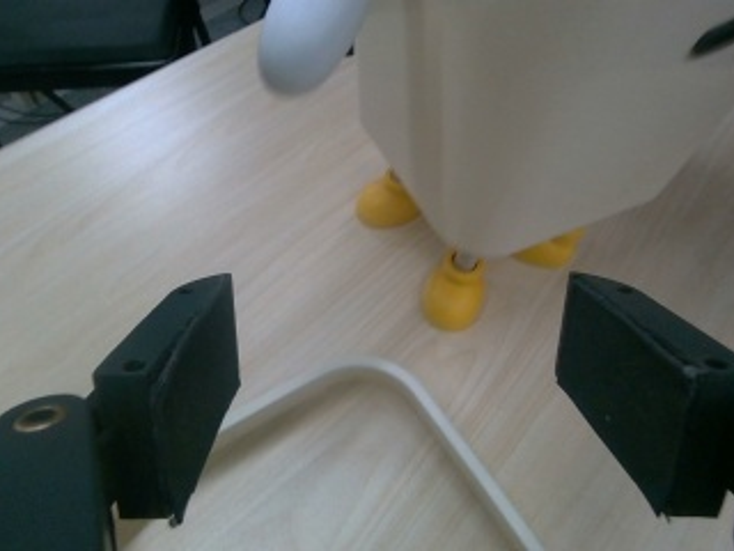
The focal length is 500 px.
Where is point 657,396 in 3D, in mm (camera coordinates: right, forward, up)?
(42, 74, -18)

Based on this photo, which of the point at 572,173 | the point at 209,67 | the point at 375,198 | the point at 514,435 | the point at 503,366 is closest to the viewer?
the point at 572,173

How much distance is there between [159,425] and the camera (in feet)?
0.215

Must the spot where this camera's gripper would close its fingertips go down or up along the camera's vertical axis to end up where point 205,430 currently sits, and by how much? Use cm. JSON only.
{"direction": "down", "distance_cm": 1.9}

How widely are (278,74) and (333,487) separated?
19.4cm

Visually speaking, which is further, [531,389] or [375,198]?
[375,198]

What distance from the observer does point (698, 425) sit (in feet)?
0.225

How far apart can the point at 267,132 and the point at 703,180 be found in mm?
338

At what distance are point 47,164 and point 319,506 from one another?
315mm

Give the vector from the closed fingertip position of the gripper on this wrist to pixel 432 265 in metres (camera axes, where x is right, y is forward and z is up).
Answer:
(0.035, 0.213, 0.013)

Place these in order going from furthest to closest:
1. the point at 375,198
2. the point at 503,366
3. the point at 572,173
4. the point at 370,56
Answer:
the point at 375,198, the point at 503,366, the point at 370,56, the point at 572,173

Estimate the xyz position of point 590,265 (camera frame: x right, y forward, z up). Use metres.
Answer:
(0.147, 0.331, 0.007)

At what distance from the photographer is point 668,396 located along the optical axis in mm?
71

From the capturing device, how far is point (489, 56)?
166 mm

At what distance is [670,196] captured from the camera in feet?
1.219

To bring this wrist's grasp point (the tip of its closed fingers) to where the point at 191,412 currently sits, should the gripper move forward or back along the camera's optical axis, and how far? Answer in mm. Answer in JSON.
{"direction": "back", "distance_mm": 37}

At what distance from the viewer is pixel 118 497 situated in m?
0.067

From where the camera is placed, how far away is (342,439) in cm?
25.8

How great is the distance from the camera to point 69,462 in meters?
0.055

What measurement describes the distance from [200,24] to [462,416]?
1006 millimetres

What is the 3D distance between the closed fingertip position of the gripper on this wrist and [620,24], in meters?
0.121

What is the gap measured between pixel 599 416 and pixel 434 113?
148mm

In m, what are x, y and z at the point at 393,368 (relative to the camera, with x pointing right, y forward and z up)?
(0.014, 0.262, -0.049)

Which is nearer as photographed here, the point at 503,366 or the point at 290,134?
the point at 503,366

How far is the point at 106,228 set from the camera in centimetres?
32.9

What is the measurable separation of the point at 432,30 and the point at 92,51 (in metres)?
0.888

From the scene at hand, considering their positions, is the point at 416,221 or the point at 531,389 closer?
the point at 531,389
